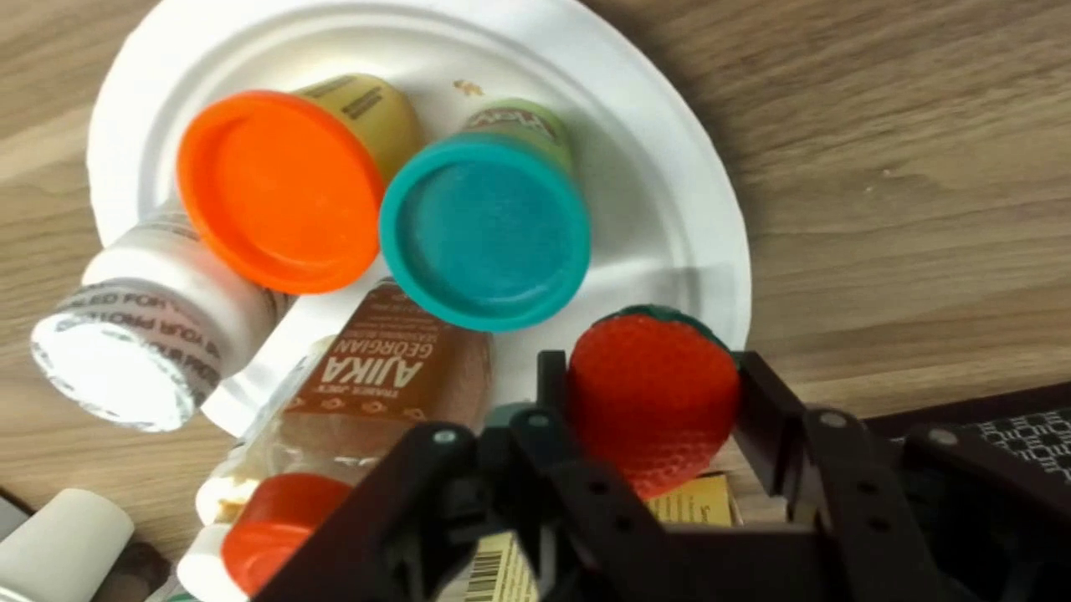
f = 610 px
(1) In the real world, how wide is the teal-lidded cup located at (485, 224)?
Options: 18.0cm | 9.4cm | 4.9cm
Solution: 4.9cm
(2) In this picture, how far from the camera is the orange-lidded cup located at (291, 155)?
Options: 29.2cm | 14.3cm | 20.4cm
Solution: 14.3cm
